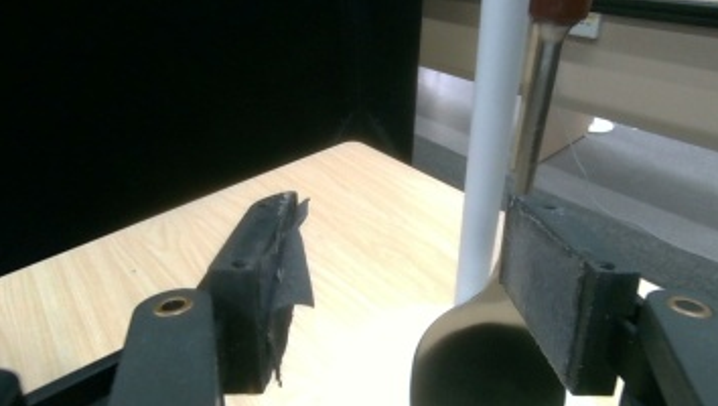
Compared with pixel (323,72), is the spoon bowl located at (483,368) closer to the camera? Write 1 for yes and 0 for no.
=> 1
